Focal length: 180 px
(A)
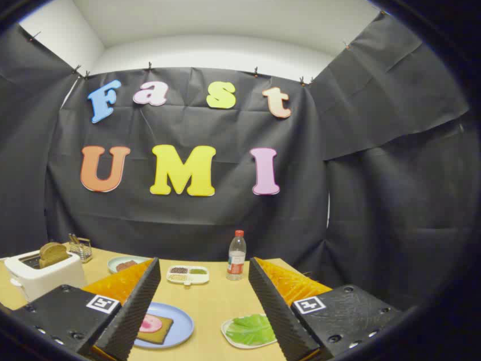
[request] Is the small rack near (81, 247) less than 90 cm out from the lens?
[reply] Yep
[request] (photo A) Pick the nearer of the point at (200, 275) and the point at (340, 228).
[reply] The point at (200, 275)
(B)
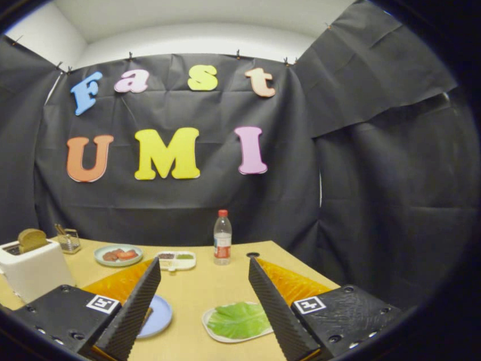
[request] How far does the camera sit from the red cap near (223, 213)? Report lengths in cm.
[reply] 61.8 cm
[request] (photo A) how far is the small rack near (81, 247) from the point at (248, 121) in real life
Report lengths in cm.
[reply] 120.3 cm
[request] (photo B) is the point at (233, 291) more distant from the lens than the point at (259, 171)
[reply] Nope
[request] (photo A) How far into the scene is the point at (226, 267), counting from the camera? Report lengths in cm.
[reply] 72.6 cm
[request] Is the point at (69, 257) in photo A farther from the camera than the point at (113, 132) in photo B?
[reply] Nope
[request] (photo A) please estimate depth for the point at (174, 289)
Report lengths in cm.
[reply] 47.3 cm
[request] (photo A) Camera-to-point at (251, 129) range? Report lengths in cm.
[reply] 110.4 cm
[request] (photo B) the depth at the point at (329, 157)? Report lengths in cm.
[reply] 97.9 cm
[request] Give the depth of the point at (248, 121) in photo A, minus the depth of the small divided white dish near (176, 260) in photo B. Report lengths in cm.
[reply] 52.9 cm
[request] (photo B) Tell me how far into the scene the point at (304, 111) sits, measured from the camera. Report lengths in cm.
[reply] 109.5 cm
